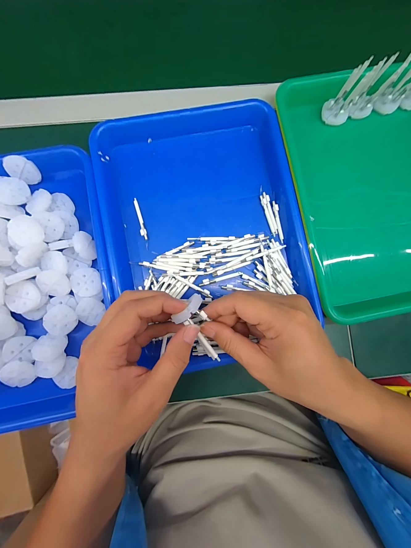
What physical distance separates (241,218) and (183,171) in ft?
0.361

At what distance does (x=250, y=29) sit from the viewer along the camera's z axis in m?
1.477

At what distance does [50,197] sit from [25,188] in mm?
36

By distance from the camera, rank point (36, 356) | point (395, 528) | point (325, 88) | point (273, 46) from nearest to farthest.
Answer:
point (395, 528) → point (36, 356) → point (325, 88) → point (273, 46)

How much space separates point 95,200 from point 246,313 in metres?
0.233

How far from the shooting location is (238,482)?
24.6 centimetres

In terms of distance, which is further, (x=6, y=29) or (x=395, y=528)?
(x=6, y=29)

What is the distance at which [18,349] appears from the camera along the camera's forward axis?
26.0 centimetres

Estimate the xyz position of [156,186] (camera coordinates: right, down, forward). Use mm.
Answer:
(-70, -126, 306)

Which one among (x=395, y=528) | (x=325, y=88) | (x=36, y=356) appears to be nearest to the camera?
(x=395, y=528)

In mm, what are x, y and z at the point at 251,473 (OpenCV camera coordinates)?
(53, 230, 245)

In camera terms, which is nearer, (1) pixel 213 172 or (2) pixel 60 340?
(2) pixel 60 340

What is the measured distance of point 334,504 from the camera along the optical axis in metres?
0.206

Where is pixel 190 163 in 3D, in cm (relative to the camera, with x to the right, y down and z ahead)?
(-2.2, -16.0, 30.9)

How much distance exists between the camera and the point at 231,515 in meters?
0.213

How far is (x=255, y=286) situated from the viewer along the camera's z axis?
0.284 m

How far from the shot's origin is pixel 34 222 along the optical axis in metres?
0.257

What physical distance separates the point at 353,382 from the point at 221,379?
153 mm

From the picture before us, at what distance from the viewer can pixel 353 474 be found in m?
0.225

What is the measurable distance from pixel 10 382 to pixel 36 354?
47 mm

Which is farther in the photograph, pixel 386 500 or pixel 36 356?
pixel 36 356

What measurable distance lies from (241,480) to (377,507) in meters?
0.128

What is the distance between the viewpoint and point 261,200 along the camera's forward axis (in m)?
0.297
